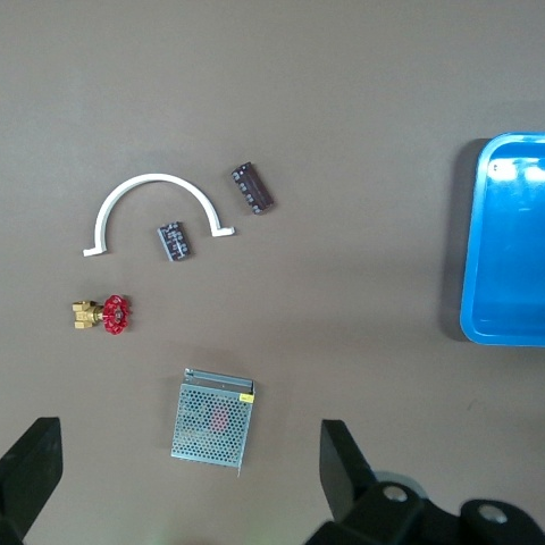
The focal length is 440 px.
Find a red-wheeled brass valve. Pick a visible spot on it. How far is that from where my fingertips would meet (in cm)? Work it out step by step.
Where the fingertips would meet: at (190, 443), depth ~ 16.4 cm
Red-wheeled brass valve: at (112, 312), depth ~ 57.8 cm
Ahead = object depth - fingertip depth = 57.8 - 16.4 = 41.4 cm
Right of the fingertips ~ -12.8 cm
Down from the fingertips ~ -1.6 cm
Distance = sqrt(ahead**2 + right**2 + down**2) = sqrt(41.4**2 + (-12.8)**2 + (-1.6)**2) = 43.4 cm
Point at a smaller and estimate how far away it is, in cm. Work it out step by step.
Location: (173, 237)
Opposite edges: (168, 224), (181, 259)
Size in the image = sqrt((181 - 168)**2 + (259 - 224)**2) = 37 px
Actual size ~ 4.8 cm
Distance from the camera = focal length * actual size / size in the image = 440 * 4.8 / 37 = 57.1 cm
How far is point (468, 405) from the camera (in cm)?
60.9
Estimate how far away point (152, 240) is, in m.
0.594
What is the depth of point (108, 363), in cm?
62.7
